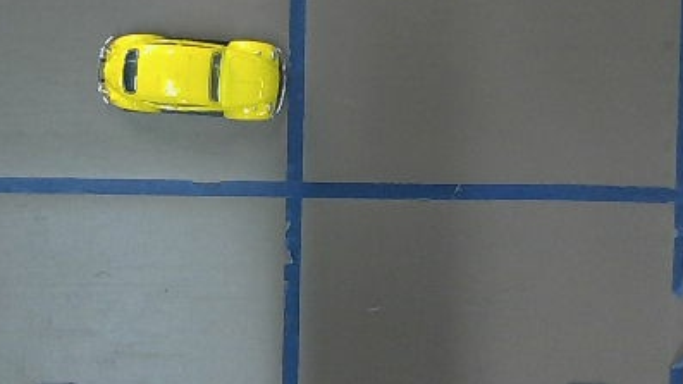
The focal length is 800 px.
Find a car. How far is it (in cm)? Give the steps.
Location: (150, 73)
Opposite edges: (98, 72), (284, 82)
Size in the image = sqrt((284 - 98)^2 + (82 - 72)^2) = 186 px
Physical size: about 11.2 cm
Depth = focal length * physical size / size in the image = 800 * 11.2 / 186 = 48.2 cm
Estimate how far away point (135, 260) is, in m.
0.497
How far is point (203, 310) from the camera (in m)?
0.497
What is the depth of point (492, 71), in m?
0.492
